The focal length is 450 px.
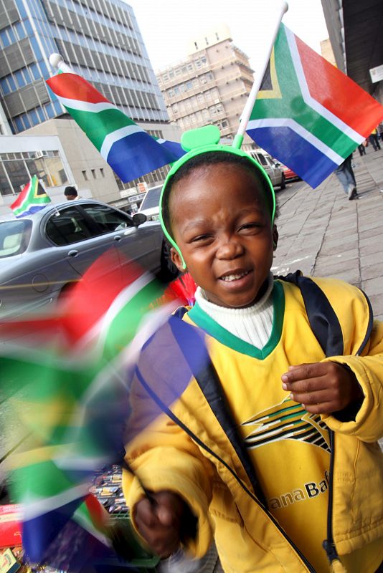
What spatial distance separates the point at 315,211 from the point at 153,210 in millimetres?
4164

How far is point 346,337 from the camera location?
111 cm

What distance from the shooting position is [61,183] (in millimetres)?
39812

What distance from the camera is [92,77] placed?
52.9m

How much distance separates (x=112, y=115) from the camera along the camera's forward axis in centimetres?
207

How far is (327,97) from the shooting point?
1954 mm

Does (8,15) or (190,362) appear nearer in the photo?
(190,362)

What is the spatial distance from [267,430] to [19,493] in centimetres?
58

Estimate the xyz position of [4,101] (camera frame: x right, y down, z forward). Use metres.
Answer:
(-19.93, -19.78, 48.19)

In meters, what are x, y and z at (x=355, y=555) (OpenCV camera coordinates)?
(0.41, 0.67, 1.12)

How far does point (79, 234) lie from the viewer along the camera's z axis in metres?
5.26

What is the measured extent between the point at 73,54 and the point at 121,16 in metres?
17.3

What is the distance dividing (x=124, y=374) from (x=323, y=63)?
179 centimetres

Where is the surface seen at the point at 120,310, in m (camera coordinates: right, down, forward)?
(-0.17, 0.06, 1.07)

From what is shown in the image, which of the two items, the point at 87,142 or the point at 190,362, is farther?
the point at 87,142

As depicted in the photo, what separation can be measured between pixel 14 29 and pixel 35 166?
1984 centimetres

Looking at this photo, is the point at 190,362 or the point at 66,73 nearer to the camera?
the point at 190,362

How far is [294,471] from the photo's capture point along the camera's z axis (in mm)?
1117

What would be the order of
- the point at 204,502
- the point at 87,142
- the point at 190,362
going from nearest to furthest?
1. the point at 204,502
2. the point at 190,362
3. the point at 87,142

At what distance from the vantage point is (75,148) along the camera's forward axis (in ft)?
138

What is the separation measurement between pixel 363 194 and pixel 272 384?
10327mm

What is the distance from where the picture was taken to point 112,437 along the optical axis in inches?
28.7

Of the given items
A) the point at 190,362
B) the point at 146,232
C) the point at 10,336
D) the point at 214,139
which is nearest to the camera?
the point at 10,336
